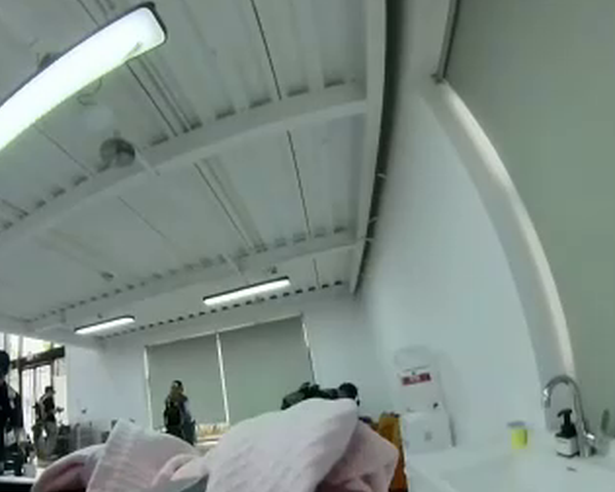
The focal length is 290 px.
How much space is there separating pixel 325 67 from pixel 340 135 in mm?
623

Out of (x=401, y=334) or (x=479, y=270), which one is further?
(x=401, y=334)

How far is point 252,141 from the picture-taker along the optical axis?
2259 mm

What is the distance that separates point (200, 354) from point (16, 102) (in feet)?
14.64

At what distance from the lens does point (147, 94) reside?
1.65 metres

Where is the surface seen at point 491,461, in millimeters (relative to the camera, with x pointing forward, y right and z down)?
(865, 741, 732)

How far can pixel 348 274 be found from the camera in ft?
16.27

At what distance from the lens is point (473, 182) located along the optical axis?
134.7cm

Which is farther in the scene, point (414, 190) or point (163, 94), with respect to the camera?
point (414, 190)

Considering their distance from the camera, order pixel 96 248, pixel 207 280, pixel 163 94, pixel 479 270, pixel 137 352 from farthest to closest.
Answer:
pixel 137 352 > pixel 207 280 > pixel 96 248 > pixel 163 94 > pixel 479 270

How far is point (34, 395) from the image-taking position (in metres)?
3.57

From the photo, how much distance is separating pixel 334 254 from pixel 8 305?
498.7cm

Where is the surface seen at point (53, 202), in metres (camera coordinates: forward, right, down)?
(1.962, -2.041, -0.508)

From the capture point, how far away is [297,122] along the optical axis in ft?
6.41

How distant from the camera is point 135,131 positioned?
6.001 feet

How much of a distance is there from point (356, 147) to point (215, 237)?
67.21 inches

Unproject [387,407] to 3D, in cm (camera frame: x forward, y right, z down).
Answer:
(432.4, 139.8, 249.1)

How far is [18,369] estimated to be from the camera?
365.2 centimetres

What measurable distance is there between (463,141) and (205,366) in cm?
465.3

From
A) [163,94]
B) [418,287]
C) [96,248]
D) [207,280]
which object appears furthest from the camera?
[207,280]

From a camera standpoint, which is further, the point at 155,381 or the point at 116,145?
the point at 155,381

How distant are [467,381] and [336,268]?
10.395ft

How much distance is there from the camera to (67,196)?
76.85 inches
